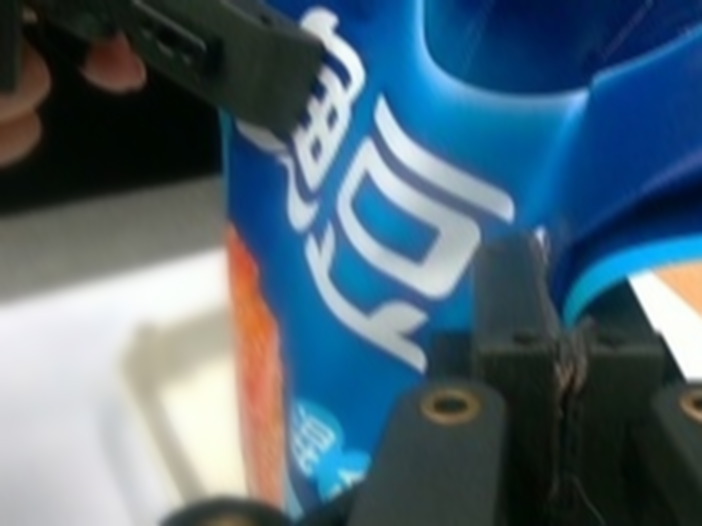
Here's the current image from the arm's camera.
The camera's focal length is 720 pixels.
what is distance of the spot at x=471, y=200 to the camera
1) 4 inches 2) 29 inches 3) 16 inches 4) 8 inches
1) 4 inches
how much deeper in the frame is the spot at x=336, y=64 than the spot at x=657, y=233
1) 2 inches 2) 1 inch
1) 2 inches
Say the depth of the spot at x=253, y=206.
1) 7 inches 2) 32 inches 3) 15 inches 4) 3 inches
1) 7 inches
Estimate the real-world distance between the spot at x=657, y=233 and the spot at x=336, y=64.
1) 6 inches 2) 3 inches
2) 3 inches
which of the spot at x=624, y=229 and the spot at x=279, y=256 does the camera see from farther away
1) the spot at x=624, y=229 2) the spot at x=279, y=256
2) the spot at x=279, y=256
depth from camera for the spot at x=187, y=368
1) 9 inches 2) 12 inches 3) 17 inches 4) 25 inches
3) 17 inches
